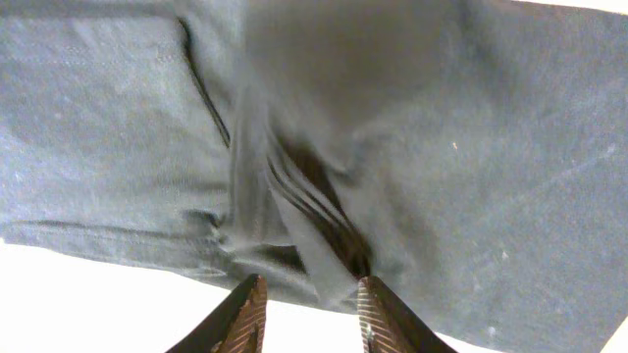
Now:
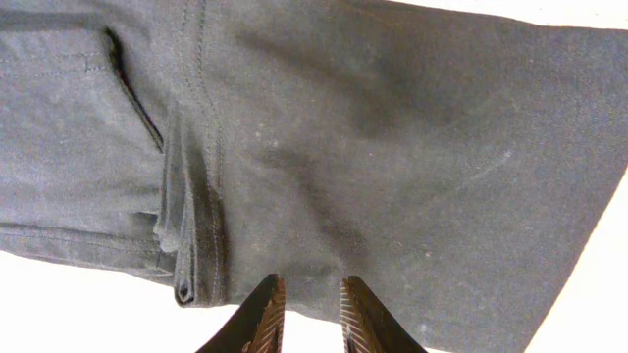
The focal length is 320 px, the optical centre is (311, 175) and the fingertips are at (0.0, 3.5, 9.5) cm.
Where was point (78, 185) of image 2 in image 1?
[133, 181]
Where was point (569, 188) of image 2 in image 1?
out of view
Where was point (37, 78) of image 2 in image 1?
[104, 67]
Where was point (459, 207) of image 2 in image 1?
[545, 203]
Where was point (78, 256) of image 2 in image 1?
[126, 255]
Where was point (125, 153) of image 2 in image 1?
[188, 147]
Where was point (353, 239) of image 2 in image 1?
[426, 237]
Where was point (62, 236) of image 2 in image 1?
[107, 234]
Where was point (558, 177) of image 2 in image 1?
out of view
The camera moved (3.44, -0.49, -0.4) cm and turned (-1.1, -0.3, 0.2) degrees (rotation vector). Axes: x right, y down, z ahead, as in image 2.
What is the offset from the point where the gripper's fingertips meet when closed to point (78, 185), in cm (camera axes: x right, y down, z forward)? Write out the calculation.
Same point in image 1: (133, 181)
Lens distortion: small
Without the rotation = (133, 181) rotated by (1.1, 0.3, -0.2) degrees = (135, 175)
Disparity in x = 135 - 78 = 57 px
Pixels from centre = 135 - 311 = -176 px
Depth = (focal length · move right - pixels from centre · move ahead) / disparity = (320 · 3.44 - (-176) · (-0.4)) / 57 = (1100.8 - 70.4) / 57 = 1030.4 / 57 = 18.1 cm
Right of the camera ≈ -13.4 cm
Down from the camera ≈ 0.6 cm
Offset = (right, down, depth) - fingertips = (-13.4, 0.6, 18.1) - (0.0, 3.5, 9.5) = (-13.4, -2.9, 8.6) cm
If I closed now, would that point be between the fingertips? no
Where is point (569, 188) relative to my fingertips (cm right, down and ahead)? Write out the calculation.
Same point in image 1: out of view, so can't triangulate
Depth ≈ 15.0 cm
Right of the camera ≈ 12.3 cm
Down from the camera ≈ 0.6 cm
Offset = (right, down, depth) - fingertips = (12.3, 0.6, 15.0) - (0.0, 3.5, 9.5) = (12.3, -2.9, 5.5) cm
If I closed now, would that point be between the fingertips? no
